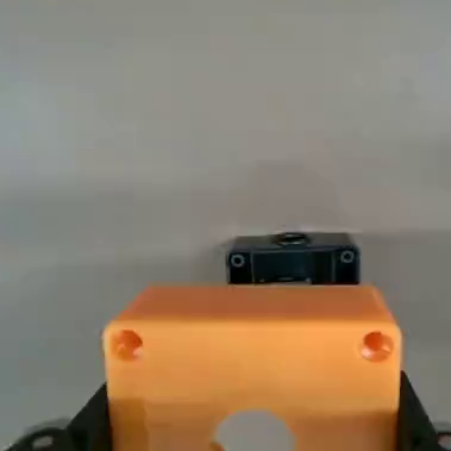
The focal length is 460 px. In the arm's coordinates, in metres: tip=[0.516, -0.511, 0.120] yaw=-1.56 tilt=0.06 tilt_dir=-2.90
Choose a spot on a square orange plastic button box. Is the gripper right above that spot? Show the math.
Square orange plastic button box: at (252, 389)
Where the gripper would land: (274, 278)
Gap right in the image ≈ 0.000 m
Gap up in the image ≈ 0.017 m (as if seen from straight overhead; perspective puts the point's pixel below the landing spot)
Image right, in the arm's axes = (cos(yaw), sin(yaw)) = (cos(-1.56), sin(-1.56)) = (0.011, -1.000)
Image up, in the arm's axes = (-sin(yaw), cos(yaw)) = (1.000, 0.011)
Move = gap right * image right + gap up * image up = 0.000 * (0.011, -1.000) + 0.017 * (1.000, 0.011) = (0.017, 0.000) m
New position = tip + move = (0.516, -0.511) + (0.017, 0.000) = (0.533, -0.511) m
Length of the move = sqrt(0.017^2 + 0.000^2) = 0.017 m
Lined up (within 0.02 m)? 0.017 < 0.02, so yes
